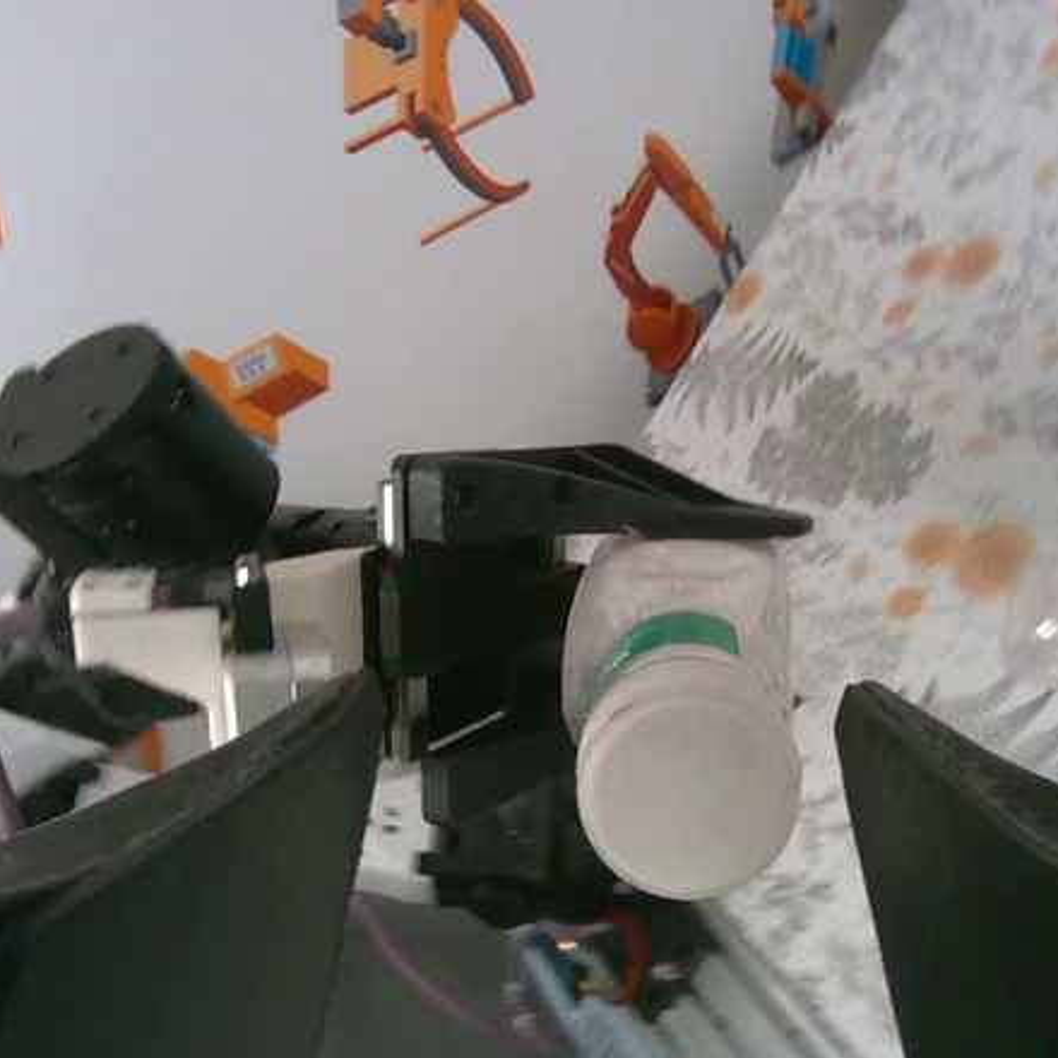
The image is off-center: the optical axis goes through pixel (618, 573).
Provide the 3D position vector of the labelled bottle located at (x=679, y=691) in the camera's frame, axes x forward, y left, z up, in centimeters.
(16.4, -1.1, -2.0)
